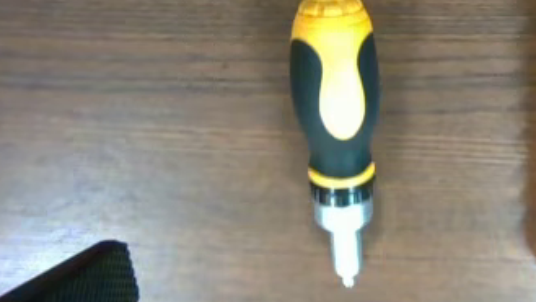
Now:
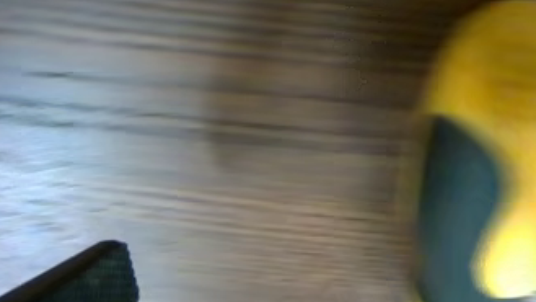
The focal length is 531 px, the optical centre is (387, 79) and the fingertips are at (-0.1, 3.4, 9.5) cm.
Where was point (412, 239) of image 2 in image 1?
[296, 116]
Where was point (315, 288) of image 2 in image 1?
[263, 191]
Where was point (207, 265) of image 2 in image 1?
[197, 179]
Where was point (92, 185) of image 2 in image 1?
[124, 127]
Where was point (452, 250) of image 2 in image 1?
[311, 111]
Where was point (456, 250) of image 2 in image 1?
[314, 113]
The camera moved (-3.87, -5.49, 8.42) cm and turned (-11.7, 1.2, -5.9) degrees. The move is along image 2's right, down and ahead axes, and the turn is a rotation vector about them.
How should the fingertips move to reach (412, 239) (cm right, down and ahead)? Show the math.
Same point in image 1: (296, 116)
Lens distortion: small
With the camera's turn undone = (296, 116) rotated by (11.7, -1.2, 5.9) degrees = (286, -3)
Disparity in y = -3 - 239 = -242 px
Pixels from centre = -3 - 79 = -82 px
Depth = (focal length * move down - pixels from centre * move ahead) / disparity = (531 * (-5.49) - (-82) * 8.42) / (-242) = (-2915.19 - (-690.44)) / (-242) = -2224.75 / (-242) = 9.2 cm
Right of the camera = (x - centre x) * depth / focal length = (412 - 387) * 9.2 / 531 = 0.4 cm
Down from the camera = (y - centre y) * depth / focal length = (239 - 79) * 9.2 / 531 = 2.8 cm
From the fingertips = (right, down, depth) - fingertips = (0.4, 2.8, 9.2) - (-0.1, 3.4, 9.5) = (0.5, -0.6, -0.3) cm
Would closing now pinch that exact spot? yes
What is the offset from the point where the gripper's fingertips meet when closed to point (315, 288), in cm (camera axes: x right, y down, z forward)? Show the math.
Same point in image 1: (263, 191)
Lens distortion: small
With the camera's turn undone = (263, 191) rotated by (11.7, -1.2, 5.9) degrees = (249, 68)
Disparity in y = 68 - 288 = -220 px
Pixels from centre = 68 - 79 = -11 px
Depth = (focal length * move down - pixels from centre * move ahead) / disparity = (531 * (-5.49) - (-11) * 8.42) / (-220) = (-2915.19 - (-92.62)) / (-220) = -2822.57 / (-220) = 12.8 cm
Right of the camera = (x - centre x) * depth / focal length = (315 - 387) * 12.8 / 531 = -1.7 cm
Down from the camera = (y - centre y) * depth / focal length = (288 - 79) * 12.8 / 531 = 5.0 cm
From the fingertips = (right, down, depth) - fingertips = (-1.7, 5.0, 12.8) - (-0.1, 3.4, 9.5) = (-1.6, 1.6, 3.3) cm
Would closing now pinch that exact spot? no
